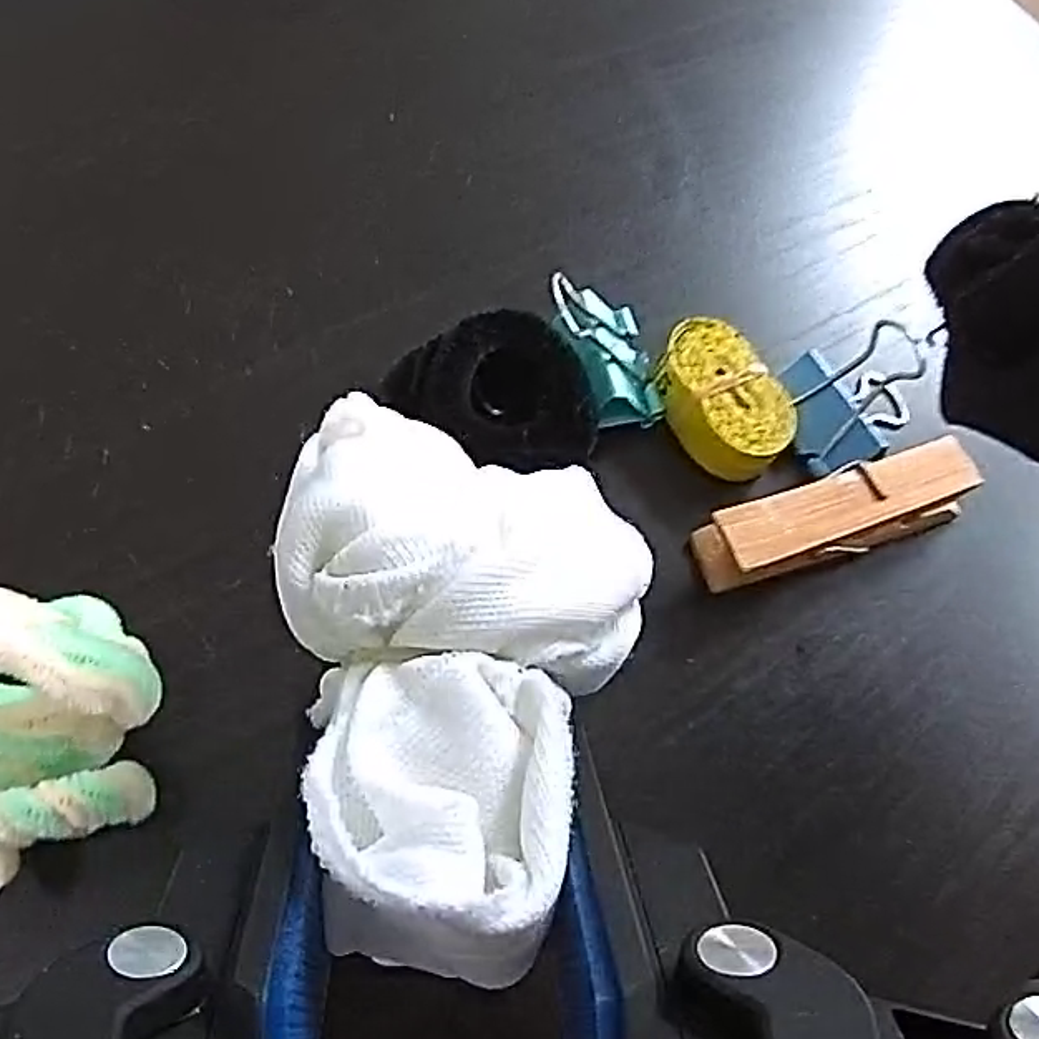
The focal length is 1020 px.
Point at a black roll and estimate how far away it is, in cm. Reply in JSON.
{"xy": [495, 397], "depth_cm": 17.8}
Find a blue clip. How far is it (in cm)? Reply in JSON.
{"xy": [837, 407], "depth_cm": 18.6}
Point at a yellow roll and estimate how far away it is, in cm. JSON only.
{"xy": [734, 420], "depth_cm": 18.1}
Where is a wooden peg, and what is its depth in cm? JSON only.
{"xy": [837, 515], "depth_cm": 17.3}
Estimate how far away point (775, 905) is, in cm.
15.3
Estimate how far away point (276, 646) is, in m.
0.17
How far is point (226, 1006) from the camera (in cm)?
7.4
